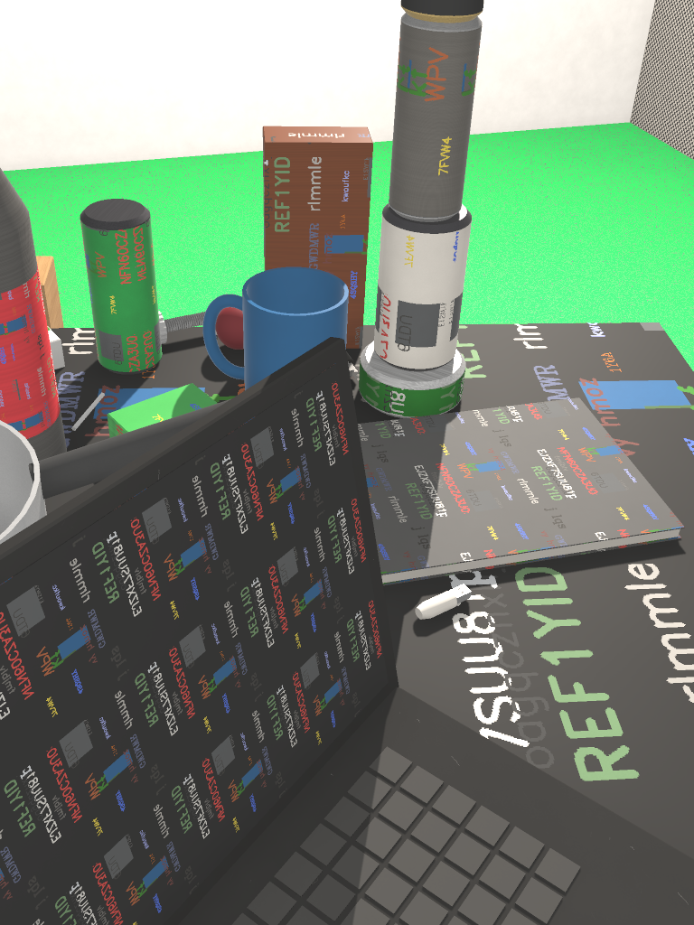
1. Straight-line distance, the box at pixel (320,206) to the can at pixel (122,284)?
16.8 cm
2. is the box at pixel (320,206) closer than 100 cm to the camera
Return a boolean.
True
3. Which of these two is further from the camera: the point at (42,85), the can at pixel (122,284)?
The point at (42,85)
4. Estimate depth: the point at (32,267).
62.9 cm
5. Estimate depth: the point at (341,5).
366.7 cm
6. How much larger is the depth of the point at (597,905) than that of the point at (25,739)?
10.3 cm
7. Estimate depth: the point at (291,904).
44.7 cm
8. Camera-to-point at (324,97) range?
384.7 cm
